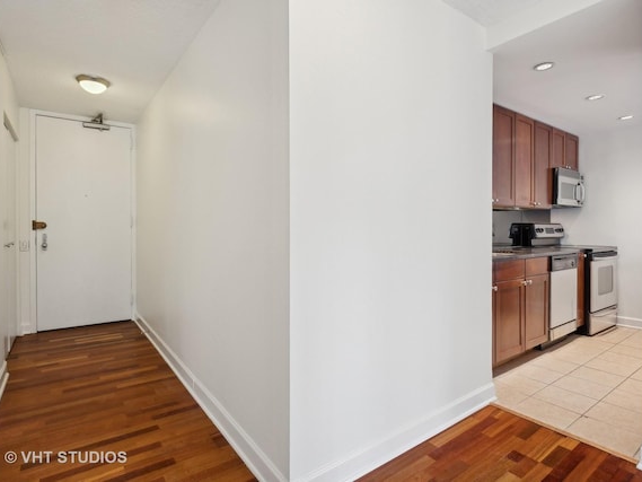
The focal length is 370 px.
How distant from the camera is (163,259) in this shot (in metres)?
3.28

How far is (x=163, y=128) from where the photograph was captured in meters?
3.24

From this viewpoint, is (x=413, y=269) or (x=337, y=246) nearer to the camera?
(x=337, y=246)

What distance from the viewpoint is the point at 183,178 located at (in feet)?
8.93

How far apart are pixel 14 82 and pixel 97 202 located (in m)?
1.40

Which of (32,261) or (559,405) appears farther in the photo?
(32,261)

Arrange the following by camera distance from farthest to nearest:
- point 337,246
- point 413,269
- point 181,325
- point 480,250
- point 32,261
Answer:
point 32,261, point 181,325, point 480,250, point 413,269, point 337,246

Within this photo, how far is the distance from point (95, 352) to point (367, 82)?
3313 millimetres

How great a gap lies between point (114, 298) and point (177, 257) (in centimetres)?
211

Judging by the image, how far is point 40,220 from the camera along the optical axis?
402 centimetres

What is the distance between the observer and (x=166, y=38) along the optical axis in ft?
8.14

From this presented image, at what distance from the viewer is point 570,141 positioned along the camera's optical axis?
427 cm

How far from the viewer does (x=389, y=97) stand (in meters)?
1.79

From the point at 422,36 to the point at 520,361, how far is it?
2.64m

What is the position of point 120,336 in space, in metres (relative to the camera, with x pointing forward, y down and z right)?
(3.86, 0.99, -2.07)

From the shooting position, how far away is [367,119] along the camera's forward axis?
1.70 m

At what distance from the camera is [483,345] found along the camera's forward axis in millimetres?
2334

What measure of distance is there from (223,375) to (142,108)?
306 centimetres

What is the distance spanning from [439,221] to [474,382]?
3.41 ft

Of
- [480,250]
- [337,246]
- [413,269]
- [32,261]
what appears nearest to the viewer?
[337,246]

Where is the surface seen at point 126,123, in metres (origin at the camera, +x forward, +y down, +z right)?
(4.40, -1.38, -2.28)

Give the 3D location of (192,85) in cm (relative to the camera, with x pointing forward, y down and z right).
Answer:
(256, -107, -88)
